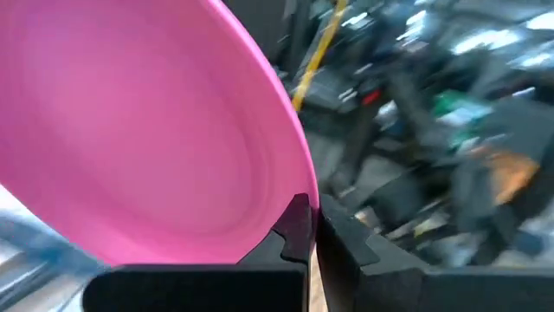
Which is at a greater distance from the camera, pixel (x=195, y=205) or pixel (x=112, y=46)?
Pixel (x=195, y=205).
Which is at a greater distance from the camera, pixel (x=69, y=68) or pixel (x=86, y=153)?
Pixel (x=86, y=153).
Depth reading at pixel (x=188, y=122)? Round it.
About 13 centimeters.
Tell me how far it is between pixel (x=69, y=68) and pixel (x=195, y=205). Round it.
About 9 centimeters.
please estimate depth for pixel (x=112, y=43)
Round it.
About 12 centimeters.
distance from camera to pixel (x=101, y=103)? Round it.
About 14 centimeters.
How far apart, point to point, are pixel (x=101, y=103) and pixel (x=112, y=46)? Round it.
About 3 centimeters.
